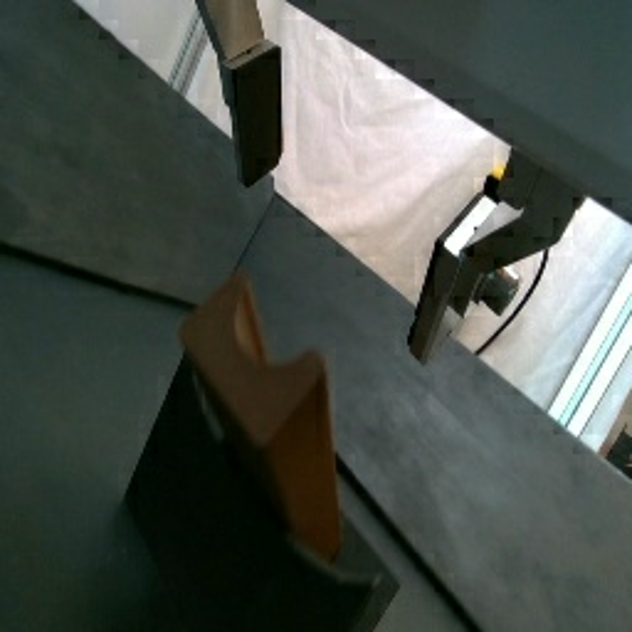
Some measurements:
What is the distance between pixel (371,238) and the block at pixel (257,408), measured point to point?

Approximately 21.3 inches.

Which is closer to where the photo was taken from, pixel (30,492) or pixel (60,216)?

It's pixel (30,492).

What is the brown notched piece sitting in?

A dark block-like holder

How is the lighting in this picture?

Dim in front, with a bright background

Less than 46 inches from the camera: is that where pixel (428,112) is? True or false?

true

Quick one: the block at pixel (257,408) or pixel (92,502), which is farther out from the camera?

Pixel (92,502) is farther.

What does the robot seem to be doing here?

It seems to be handling or lining up for a brown notched part in a dark holder.

